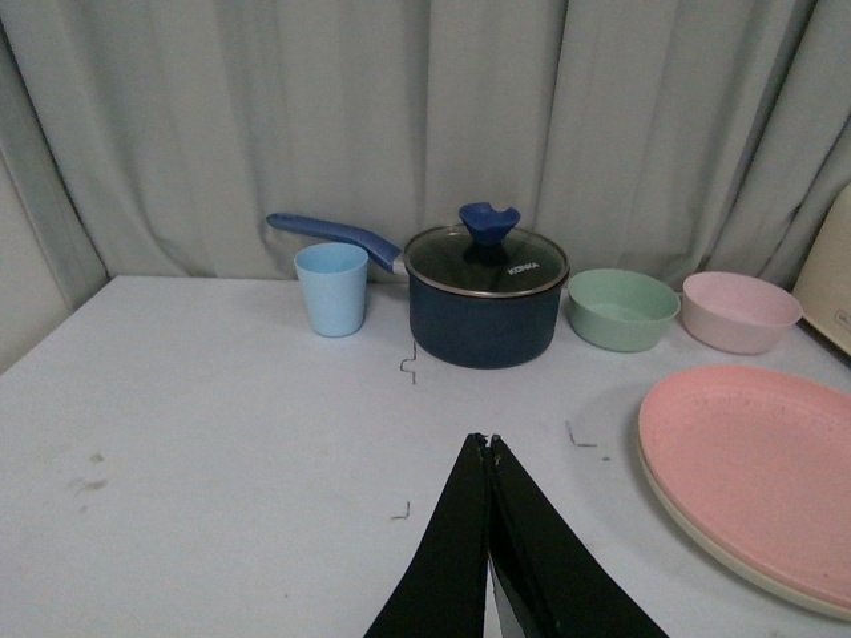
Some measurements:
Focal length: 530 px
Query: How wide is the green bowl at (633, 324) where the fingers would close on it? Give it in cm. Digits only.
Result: 11.6
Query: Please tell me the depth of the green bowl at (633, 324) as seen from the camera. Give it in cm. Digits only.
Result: 53.3
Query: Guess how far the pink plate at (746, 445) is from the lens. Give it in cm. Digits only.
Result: 43.8
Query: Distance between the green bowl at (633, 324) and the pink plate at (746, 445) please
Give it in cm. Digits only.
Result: 15.0
